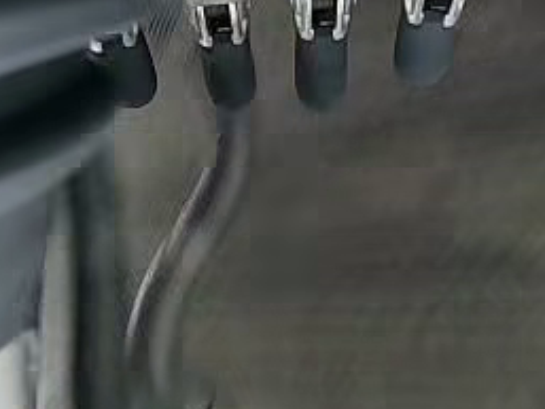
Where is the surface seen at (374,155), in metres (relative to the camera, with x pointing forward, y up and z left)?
(0.770, 0.056, -0.118)

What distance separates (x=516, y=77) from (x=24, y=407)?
0.643 m

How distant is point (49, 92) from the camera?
67 mm

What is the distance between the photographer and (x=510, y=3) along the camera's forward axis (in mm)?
619

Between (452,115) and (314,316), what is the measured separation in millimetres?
357

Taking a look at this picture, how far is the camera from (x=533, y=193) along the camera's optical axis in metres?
0.688

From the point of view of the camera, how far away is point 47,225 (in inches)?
2.96

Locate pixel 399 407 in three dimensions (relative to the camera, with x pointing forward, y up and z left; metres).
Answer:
(0.898, -0.268, -0.168)

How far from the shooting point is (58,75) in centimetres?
6.8

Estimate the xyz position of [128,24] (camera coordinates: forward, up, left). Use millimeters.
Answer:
(75, 20, 16)

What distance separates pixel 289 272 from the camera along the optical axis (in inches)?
35.89

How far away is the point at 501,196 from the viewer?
2.317ft

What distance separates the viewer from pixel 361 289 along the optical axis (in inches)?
33.79

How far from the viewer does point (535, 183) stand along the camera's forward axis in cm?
68.1
